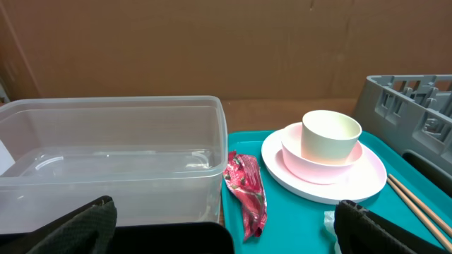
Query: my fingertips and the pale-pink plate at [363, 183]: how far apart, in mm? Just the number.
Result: 295
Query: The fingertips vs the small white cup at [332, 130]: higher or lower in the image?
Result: lower
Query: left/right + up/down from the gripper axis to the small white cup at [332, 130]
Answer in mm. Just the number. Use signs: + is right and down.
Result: [146, 70]
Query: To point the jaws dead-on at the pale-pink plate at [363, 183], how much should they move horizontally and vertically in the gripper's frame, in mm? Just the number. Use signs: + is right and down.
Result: [190, 137]
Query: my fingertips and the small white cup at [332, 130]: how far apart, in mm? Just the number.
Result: 267
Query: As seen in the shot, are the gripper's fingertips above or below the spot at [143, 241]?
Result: above
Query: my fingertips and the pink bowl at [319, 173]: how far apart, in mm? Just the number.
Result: 250
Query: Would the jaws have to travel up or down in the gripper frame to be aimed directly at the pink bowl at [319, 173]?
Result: down
